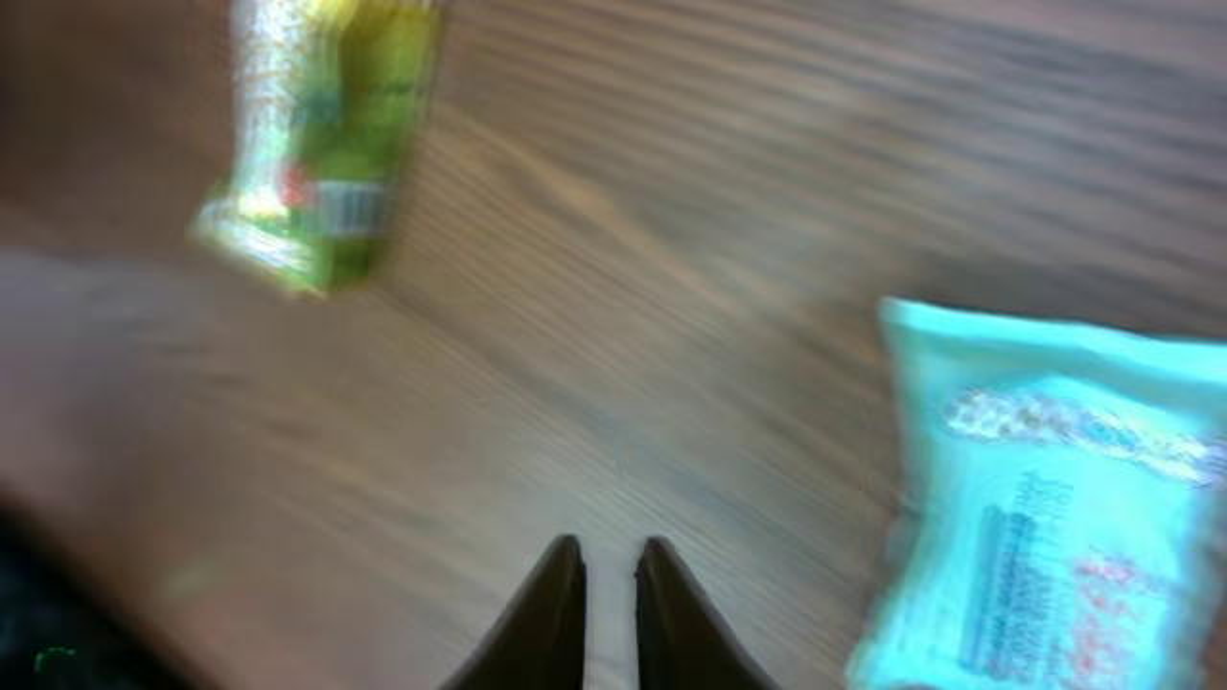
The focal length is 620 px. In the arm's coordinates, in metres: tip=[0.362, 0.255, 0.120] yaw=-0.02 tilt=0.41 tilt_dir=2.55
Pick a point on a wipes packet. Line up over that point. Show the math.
Wipes packet: pixel (1055, 480)
Going straight down, the gripper lands at: (740, 371)
Offset right in the image ≈ 0.089 m
Offset up in the image ≈ -0.018 m
Image right, in the arm's axes = (cos(yaw), sin(yaw)) = (cos(-0.02), sin(-0.02)) = (1.000, -0.020)
Image up, in the arm's axes = (-sin(yaw), cos(yaw)) = (0.020, 1.000)
Move = offset right * image right + offset up * image up = 0.089 * (1.000, -0.020) + (-0.018) * (0.020, 1.000) = (0.089, -0.020) m
New position = tip + move = (0.362, 0.255) + (0.089, -0.020) = (0.451, 0.235) m
Distance to move = sqrt(0.089^2 + (-0.020)^2) = 0.091 m
Lined up already (within 0.02 m)? 0.091 >= 0.02, so no
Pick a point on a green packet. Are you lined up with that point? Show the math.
Green packet: pixel (334, 58)
Going straight down, the gripper lands at: (740, 371)
Offset right in the image ≈ -0.130 m
Offset up in the image ≈ 0.102 m
Image right, in the arm's axes = (cos(yaw), sin(yaw)) = (cos(-0.02), sin(-0.02)) = (1.000, -0.020)
Image up, in the arm's axes = (-sin(yaw), cos(yaw)) = (0.020, 1.000)
Move = offset right * image right + offset up * image up = -0.130 * (1.000, -0.020) + 0.102 * (0.020, 1.000) = (-0.128, 0.105) m
New position = tip + move = (0.362, 0.255) + (-0.128, 0.105) = (0.234, 0.360) m
Distance to move = sqrt((-0.128)^2 + 0.105^2) = 0.166 m
Lined up (within 0.02 m)? 0.166 >= 0.02, so no
